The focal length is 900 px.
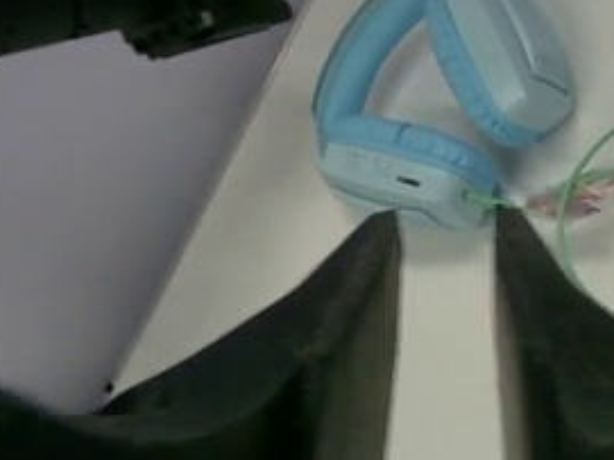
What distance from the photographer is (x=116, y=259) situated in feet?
2.888

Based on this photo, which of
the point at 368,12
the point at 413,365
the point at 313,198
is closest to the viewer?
the point at 413,365

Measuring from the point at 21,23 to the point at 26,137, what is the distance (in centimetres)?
33.9

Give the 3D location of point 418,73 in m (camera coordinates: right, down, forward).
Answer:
(0.082, -0.116, 0.659)

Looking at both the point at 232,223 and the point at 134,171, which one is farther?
the point at 134,171

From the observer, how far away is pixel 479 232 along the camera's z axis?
0.549 meters

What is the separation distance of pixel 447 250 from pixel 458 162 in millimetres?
83

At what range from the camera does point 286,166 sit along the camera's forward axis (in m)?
0.745

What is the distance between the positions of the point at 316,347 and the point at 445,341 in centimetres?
45.6

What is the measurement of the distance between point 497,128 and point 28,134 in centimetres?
46.6

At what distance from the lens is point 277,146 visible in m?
0.771

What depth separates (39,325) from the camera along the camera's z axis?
860mm

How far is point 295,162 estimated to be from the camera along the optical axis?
0.739 metres

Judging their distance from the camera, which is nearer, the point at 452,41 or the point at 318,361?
the point at 318,361

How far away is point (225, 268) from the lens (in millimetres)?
758

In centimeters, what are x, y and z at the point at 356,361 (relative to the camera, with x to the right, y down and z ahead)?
(0.6, 1.6, 11.1)

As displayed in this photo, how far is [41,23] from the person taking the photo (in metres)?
0.495

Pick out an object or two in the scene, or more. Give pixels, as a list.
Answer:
- headphones (431,96)
